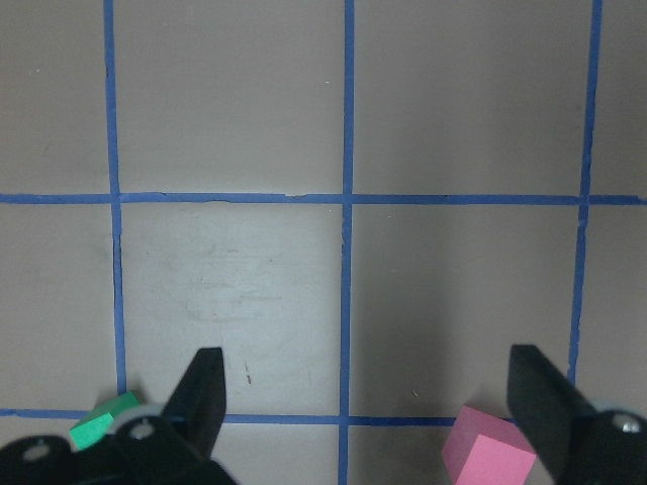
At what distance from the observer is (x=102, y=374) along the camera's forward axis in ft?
1.635

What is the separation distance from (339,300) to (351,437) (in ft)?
0.481

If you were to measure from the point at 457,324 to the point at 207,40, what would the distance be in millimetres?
388

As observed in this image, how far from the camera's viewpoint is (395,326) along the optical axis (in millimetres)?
489

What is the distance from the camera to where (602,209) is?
481 mm

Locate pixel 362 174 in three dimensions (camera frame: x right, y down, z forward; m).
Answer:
(0.035, -0.069, 0.481)

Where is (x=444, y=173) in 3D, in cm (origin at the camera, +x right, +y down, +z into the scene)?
(11.9, -7.0, 48.0)

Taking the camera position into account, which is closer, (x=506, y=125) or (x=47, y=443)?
(x=47, y=443)

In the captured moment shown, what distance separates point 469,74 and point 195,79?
27.8 cm

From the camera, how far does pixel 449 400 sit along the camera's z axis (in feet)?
1.611

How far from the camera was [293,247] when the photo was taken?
0.487 meters

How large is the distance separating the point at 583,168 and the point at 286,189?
306 mm

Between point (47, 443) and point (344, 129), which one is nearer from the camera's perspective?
point (47, 443)

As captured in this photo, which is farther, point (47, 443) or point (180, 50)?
point (180, 50)

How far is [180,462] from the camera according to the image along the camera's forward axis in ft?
0.293

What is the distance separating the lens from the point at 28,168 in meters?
0.486

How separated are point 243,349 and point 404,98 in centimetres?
30.9

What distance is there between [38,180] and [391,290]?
38.6 cm

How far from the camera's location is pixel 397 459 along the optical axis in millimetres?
497

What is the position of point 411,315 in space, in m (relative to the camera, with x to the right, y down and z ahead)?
(0.088, 0.077, 0.488)

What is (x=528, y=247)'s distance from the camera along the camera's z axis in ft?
1.584
